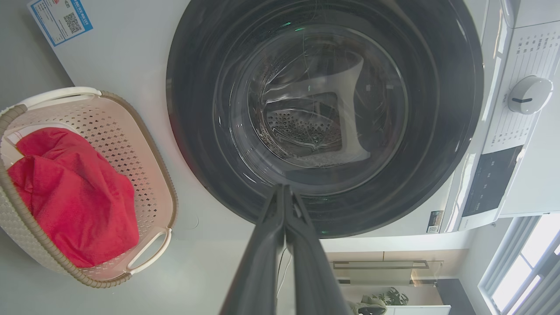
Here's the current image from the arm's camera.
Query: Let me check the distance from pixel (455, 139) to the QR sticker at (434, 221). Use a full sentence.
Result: Measured point to point, pixel (455, 139) and the QR sticker at (434, 221) are 18.9 cm apart.
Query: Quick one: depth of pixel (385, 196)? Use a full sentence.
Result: In this image, the depth of pixel (385, 196) is roughly 36.8 cm.
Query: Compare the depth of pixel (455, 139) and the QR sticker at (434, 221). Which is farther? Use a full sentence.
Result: When pixel (455, 139) and the QR sticker at (434, 221) are compared by camera distance, the farther is the QR sticker at (434, 221).
